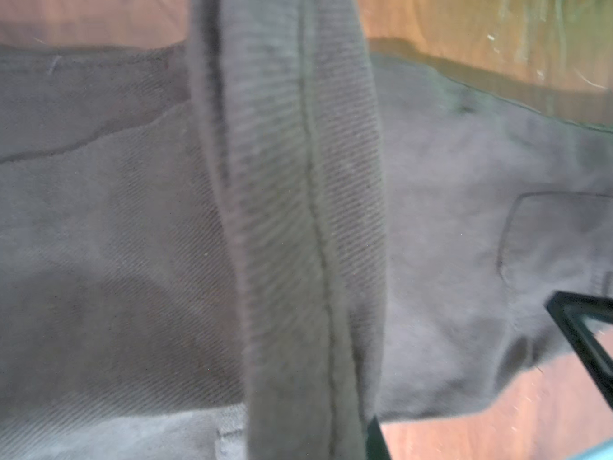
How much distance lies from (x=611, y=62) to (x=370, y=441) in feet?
1.20

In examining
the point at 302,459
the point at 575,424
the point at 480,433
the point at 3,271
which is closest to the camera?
the point at 302,459

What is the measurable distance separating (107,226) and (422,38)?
216 mm

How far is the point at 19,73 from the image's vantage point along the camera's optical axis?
6.27 inches

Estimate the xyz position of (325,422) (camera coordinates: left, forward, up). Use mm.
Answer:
(-5, 71, -43)

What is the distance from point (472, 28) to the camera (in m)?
0.21

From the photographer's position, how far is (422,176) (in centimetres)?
19.9

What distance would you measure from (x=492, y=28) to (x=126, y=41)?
0.24 metres

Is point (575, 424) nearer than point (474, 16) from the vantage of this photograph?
No

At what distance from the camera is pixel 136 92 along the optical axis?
165 millimetres

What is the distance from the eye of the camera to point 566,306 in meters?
0.19

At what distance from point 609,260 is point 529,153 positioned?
145 millimetres

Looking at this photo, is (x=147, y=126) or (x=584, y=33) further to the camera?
(x=584, y=33)

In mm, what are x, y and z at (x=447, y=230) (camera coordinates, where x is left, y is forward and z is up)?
(-103, 209, 0)

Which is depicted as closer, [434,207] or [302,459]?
[302,459]

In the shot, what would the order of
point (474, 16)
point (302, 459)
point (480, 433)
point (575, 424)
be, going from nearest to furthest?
point (302, 459) < point (474, 16) < point (480, 433) < point (575, 424)

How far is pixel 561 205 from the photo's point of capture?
0.759ft

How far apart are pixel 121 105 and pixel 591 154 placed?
1.098 feet

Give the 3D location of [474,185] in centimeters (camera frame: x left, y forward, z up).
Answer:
(-12.5, 21.2, 3.1)

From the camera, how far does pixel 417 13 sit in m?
0.20

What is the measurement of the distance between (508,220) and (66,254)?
0.915 feet

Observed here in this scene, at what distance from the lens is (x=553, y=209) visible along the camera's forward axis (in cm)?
23.0

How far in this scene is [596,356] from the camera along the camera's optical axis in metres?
0.17
